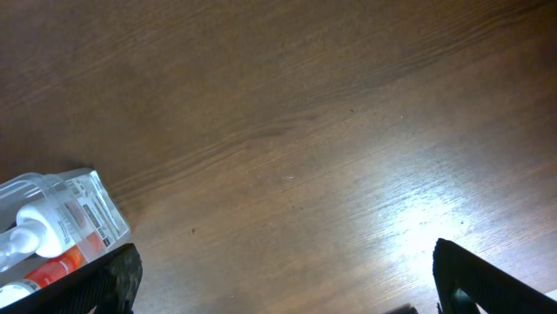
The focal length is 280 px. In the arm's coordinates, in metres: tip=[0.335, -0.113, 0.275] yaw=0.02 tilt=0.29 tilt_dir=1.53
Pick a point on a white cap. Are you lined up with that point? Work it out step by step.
White cap: at (16, 290)
Where the gripper would land: (273, 151)
Offset right in the picture ≈ -0.236 m
Offset up in the picture ≈ -0.112 m
Picture right, in the arm's axes = (cos(yaw), sin(yaw)) = (cos(0.02), sin(0.02)) = (1.000, 0.020)
Picture up, in the arm's axes = (-sin(yaw), cos(yaw)) = (-0.020, 1.000)
Move = offset right × picture right + offset up × picture up = -0.236 × (1.000, 0.020) + (-0.112) × (-0.020, 1.000) = (-0.234, -0.117) m
Target = tip + move = (0.335, -0.113) + (-0.234, -0.117) = (0.101, -0.230) m
Distance to move = √((-0.234)² + (-0.117)²) = 0.262 m
Lined up (within 0.02 m)? 0.262 ≥ 0.02, so no
